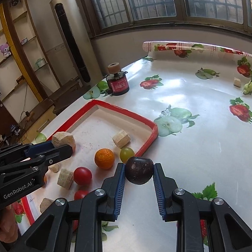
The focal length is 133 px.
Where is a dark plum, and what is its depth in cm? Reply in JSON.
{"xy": [139, 170], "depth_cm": 11.7}
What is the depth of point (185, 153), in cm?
21.1
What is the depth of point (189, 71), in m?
0.40
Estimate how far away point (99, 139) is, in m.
0.27
